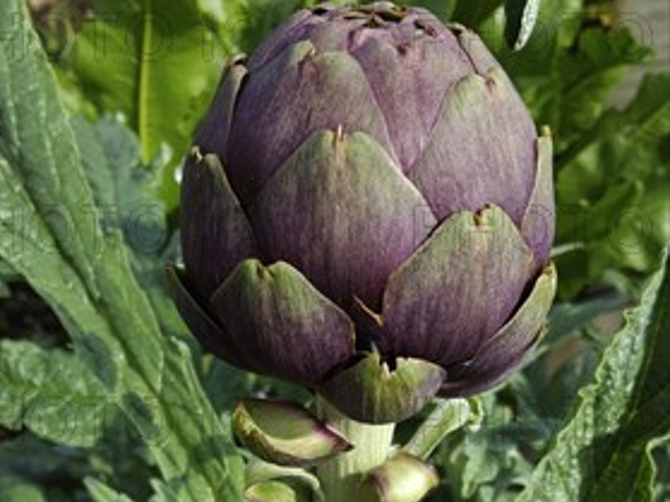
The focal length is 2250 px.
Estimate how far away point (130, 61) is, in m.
0.998
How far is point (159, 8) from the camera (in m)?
0.983
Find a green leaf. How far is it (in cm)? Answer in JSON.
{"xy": [147, 37], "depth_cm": 99.1}
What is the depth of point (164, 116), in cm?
101.0
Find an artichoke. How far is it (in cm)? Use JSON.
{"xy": [371, 214], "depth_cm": 50.8}
